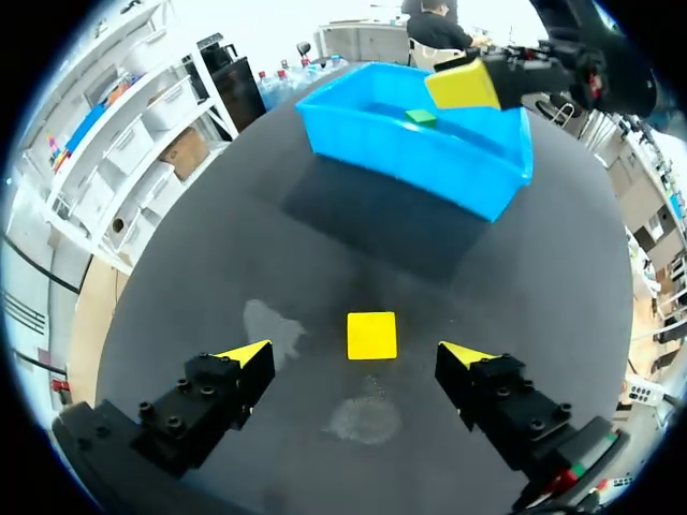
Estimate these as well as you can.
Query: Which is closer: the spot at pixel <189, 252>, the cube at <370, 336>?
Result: the cube at <370, 336>
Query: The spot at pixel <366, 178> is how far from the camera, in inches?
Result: 9.0 inches
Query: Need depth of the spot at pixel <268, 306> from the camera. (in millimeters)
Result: 180 millimeters
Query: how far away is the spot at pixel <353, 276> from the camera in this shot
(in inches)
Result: 7.3 inches
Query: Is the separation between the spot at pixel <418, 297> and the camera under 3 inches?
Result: nope
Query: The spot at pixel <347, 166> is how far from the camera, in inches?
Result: 9.4 inches
